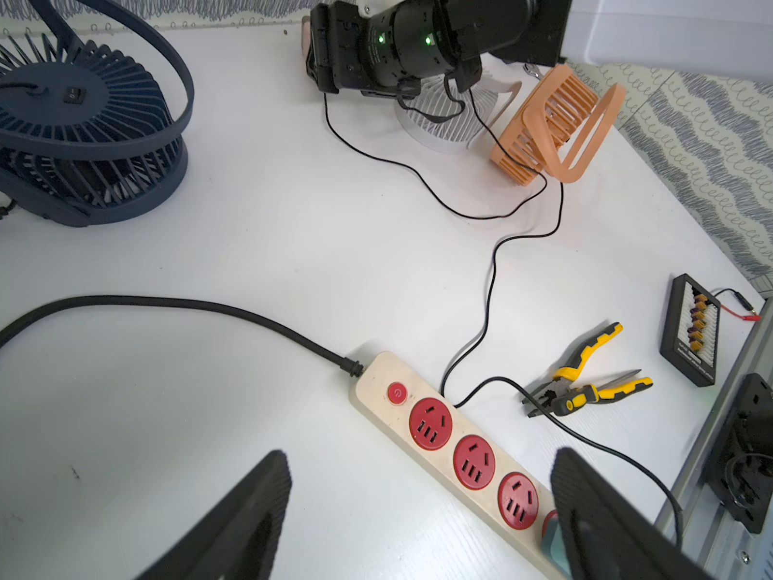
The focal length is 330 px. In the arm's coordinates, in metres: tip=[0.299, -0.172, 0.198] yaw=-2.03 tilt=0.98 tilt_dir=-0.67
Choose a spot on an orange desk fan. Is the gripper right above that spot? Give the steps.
Orange desk fan: at (551, 115)
Spot straight below the gripper: (348, 464)
Offset right in the picture: about 0.187 m
Offset up in the picture: about 0.335 m
Picture right, in the arm's axes = (cos(yaw), sin(yaw)) = (cos(-2.03), sin(-2.03)) = (-0.443, -0.896)
Picture up, in the arm's axes = (-sin(yaw), cos(yaw)) = (0.896, -0.443)
Move = offset right * picture right + offset up * picture up = 0.187 * (-0.443, -0.896) + 0.335 * (0.896, -0.443) = (0.217, -0.316) m
New position = tip + move = (0.299, -0.172) + (0.217, -0.316) = (0.516, -0.488) m
Length of the move = sqrt(0.217^2 + (-0.316)^2) = 0.383 m
Lined up (within 0.02 m)? 0.383 >= 0.02, so no
